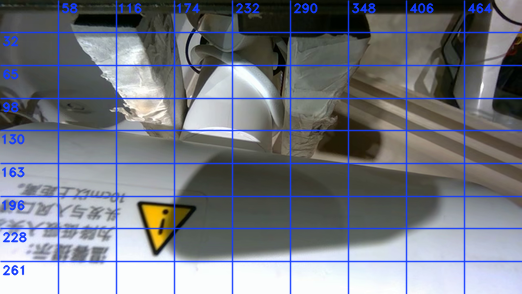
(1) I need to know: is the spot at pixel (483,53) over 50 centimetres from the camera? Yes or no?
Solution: yes
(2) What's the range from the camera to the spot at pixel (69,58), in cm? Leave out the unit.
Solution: 76.7
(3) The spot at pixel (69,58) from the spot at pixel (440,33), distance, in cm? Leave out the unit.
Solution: 120.3
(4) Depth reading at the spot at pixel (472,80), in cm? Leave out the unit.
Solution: 64.8
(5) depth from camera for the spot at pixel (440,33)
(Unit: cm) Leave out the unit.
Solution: 88.6
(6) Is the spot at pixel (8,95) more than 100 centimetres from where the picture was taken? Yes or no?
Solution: no
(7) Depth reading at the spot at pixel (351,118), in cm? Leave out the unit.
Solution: 69.3
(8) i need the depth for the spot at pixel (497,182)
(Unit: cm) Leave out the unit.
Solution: 56.3
